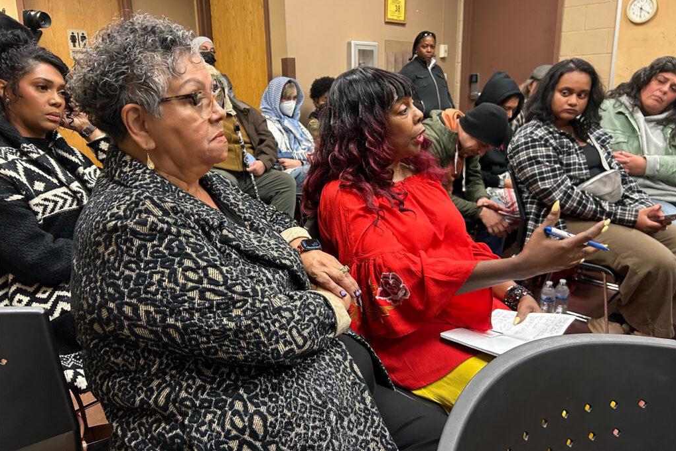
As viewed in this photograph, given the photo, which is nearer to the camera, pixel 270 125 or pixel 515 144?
pixel 515 144

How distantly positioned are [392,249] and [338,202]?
22 cm

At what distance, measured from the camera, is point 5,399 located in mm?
926

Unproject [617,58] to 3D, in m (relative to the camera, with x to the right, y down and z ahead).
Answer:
(2.75, -1.65, 4.86)

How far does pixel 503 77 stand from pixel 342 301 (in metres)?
3.48

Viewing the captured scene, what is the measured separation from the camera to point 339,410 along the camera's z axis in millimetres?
999

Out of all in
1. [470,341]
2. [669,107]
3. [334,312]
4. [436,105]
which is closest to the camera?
[334,312]

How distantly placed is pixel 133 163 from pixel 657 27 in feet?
17.1

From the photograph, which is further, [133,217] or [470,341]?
[470,341]

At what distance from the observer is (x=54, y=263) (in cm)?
146

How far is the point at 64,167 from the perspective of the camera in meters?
1.72

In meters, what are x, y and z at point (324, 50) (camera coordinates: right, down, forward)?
(-0.14, -1.82, 5.12)

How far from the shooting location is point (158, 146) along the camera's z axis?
103 cm

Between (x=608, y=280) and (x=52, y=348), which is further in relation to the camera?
(x=608, y=280)

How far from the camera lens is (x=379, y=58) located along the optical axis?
5.58 meters

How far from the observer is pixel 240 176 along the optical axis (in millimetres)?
3567

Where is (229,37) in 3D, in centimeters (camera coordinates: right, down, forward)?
(-113, -195, 512)

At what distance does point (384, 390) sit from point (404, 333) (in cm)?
19

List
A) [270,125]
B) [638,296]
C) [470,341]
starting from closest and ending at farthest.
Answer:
1. [470,341]
2. [638,296]
3. [270,125]

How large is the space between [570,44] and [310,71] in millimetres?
2776

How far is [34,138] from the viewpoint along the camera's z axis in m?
1.73

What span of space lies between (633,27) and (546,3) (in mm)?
1039

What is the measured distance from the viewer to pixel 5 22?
1.70 meters
